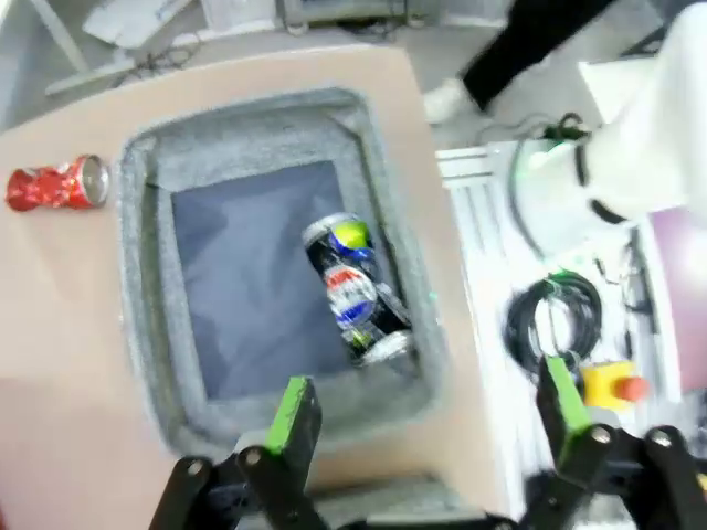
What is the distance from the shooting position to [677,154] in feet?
0.872

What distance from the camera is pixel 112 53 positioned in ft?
4.461

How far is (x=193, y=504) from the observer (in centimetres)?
7.8

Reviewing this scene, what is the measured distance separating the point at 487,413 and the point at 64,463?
0.447m

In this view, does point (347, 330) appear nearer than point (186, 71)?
Yes

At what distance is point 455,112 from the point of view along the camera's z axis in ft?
4.382

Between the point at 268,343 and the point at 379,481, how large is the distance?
0.165 m

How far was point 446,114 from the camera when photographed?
1299 millimetres

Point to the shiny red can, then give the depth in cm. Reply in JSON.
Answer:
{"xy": [57, 186], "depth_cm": 32.3}

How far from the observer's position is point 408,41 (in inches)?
56.77

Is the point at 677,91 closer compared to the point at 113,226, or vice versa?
the point at 677,91

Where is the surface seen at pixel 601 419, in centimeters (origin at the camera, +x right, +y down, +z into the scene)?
(6.8, 4.1, 9.0)

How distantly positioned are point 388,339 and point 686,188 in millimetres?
316

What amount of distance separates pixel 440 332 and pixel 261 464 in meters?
0.219

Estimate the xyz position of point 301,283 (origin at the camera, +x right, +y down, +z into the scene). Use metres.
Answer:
(-0.047, 0.011, 0.359)

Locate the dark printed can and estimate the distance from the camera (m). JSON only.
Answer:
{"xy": [354, 289], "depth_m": 0.320}

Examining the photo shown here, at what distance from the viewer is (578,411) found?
0.095m

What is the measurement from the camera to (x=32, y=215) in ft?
1.143
